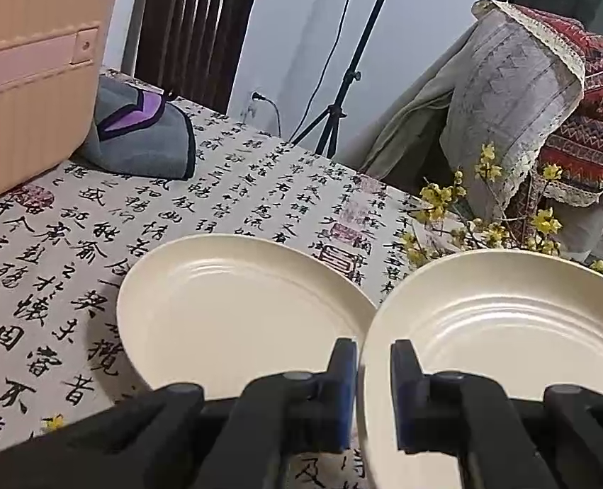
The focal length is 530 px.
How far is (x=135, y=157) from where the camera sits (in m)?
0.509

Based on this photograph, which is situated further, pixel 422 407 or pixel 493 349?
pixel 493 349

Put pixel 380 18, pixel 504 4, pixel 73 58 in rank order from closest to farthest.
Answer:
pixel 73 58
pixel 504 4
pixel 380 18

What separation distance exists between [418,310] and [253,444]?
151 millimetres

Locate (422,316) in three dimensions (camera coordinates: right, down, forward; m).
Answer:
(0.051, 0.031, 0.218)

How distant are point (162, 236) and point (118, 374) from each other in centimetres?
15.8

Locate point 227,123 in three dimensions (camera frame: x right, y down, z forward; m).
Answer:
(-0.101, -0.160, 0.693)

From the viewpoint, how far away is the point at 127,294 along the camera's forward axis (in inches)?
13.47

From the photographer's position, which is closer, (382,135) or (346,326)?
(346,326)

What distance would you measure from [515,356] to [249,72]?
4.620ft

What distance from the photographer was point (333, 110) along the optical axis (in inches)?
69.93

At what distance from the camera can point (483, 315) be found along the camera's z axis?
0.771 feet

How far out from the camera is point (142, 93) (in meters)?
0.629

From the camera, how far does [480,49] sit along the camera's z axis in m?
1.059

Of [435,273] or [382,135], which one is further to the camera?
[382,135]

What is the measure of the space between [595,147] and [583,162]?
0.145 feet

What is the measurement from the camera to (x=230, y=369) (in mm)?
353

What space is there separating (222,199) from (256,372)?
0.223m

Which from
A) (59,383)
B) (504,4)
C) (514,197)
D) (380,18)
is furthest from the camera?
(380,18)

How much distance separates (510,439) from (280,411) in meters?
0.038

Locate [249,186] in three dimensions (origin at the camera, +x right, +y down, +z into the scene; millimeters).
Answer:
(-57, -62, 573)

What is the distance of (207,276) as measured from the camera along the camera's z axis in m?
0.415

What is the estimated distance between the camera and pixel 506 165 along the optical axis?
94.0 centimetres
